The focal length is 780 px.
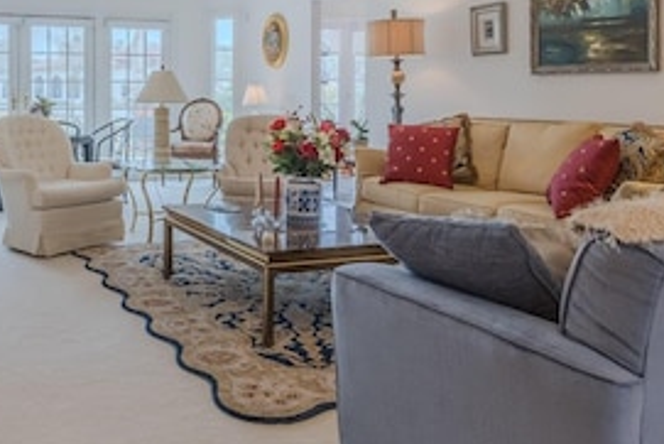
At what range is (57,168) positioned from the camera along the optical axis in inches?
216

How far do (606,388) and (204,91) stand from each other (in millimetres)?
8547

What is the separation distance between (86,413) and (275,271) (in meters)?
0.96

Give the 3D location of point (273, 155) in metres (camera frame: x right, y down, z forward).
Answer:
(-0.32, -0.35, 4.04)

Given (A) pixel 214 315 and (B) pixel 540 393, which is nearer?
(B) pixel 540 393

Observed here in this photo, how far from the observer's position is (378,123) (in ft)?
21.1

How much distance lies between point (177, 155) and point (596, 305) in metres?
6.60

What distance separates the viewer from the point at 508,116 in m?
5.26

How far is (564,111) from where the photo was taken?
192 inches

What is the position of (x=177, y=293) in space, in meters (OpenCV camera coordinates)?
(-0.83, 0.36, 4.12)

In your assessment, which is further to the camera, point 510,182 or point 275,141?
point 510,182

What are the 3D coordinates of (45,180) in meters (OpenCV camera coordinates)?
(-2.04, -0.30, 5.33)

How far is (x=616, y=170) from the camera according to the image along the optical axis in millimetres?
4013

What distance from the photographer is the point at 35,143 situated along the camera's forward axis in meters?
5.41

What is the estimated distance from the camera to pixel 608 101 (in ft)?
15.1

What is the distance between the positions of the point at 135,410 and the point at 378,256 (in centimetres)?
131

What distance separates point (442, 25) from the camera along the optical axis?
5.69m

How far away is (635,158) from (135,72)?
6.76 meters

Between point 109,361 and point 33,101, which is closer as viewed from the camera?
point 109,361

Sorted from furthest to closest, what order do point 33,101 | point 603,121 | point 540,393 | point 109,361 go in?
point 33,101, point 603,121, point 109,361, point 540,393

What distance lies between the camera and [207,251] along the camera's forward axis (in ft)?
17.0

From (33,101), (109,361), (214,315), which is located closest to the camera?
(109,361)

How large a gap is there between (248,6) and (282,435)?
22.9 ft
